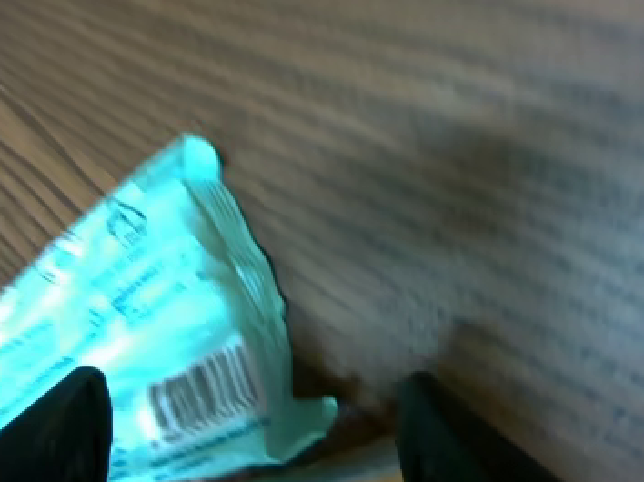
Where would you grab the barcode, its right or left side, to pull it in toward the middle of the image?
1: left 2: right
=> 2
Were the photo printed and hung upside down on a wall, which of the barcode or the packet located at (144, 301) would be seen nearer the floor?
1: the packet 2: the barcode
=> 1
